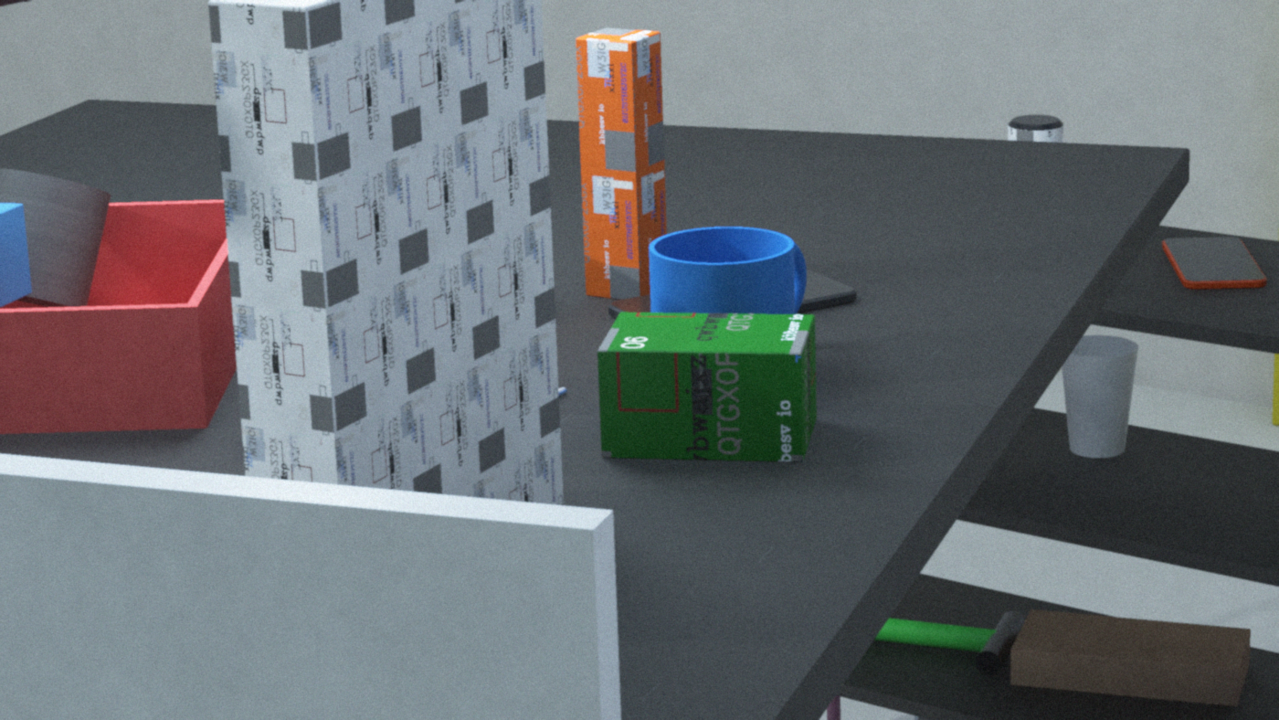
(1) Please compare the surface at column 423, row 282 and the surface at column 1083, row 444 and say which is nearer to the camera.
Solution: The surface at column 423, row 282.
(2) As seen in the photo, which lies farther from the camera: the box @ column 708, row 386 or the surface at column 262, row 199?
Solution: The box @ column 708, row 386.
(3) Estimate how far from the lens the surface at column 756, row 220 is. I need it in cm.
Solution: About 210 cm.
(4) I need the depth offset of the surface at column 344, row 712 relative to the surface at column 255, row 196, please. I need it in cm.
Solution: About -27 cm.
